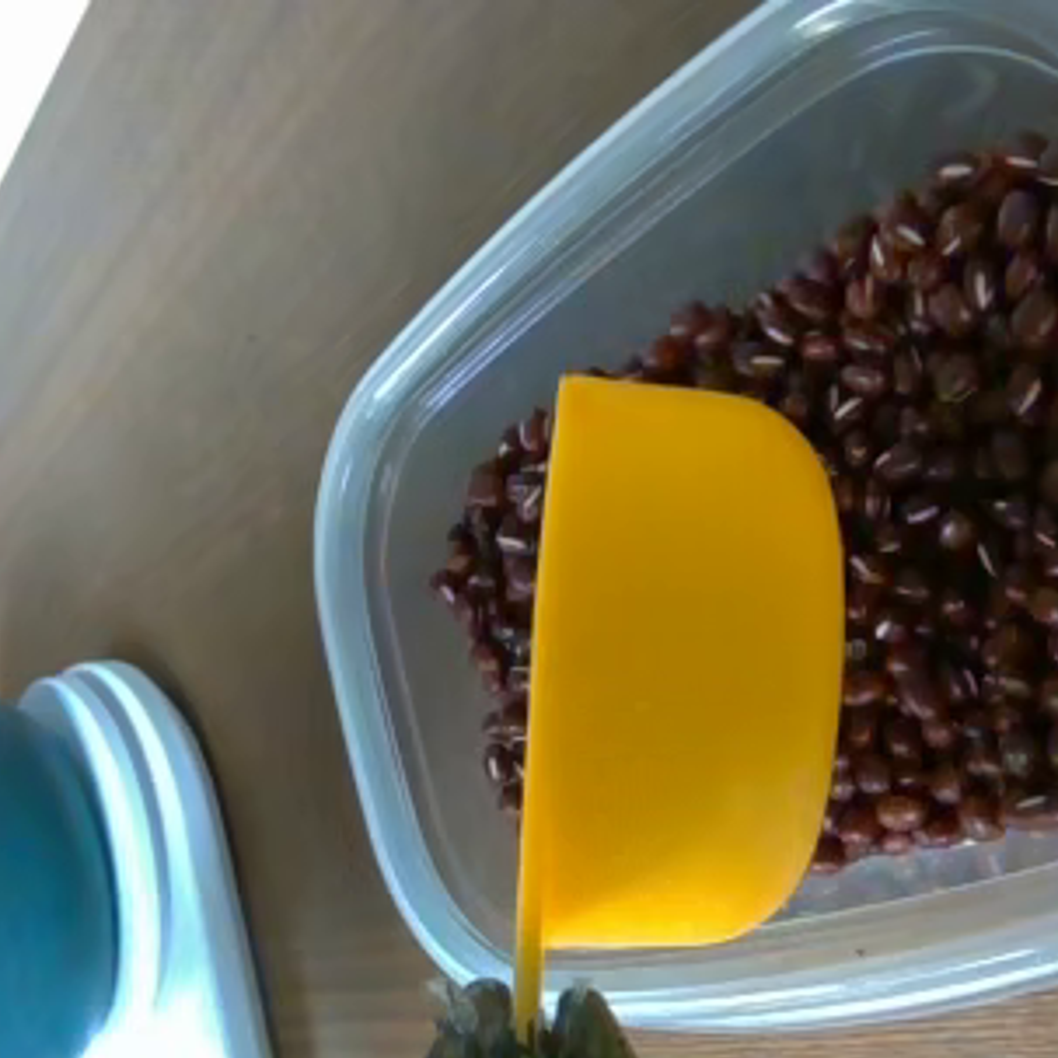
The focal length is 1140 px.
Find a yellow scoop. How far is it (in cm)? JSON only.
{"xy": [686, 668], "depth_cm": 10.4}
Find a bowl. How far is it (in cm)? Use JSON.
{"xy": [811, 116], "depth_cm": 14.4}
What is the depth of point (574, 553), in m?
0.104
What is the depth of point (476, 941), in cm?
19.3
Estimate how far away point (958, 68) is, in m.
0.133
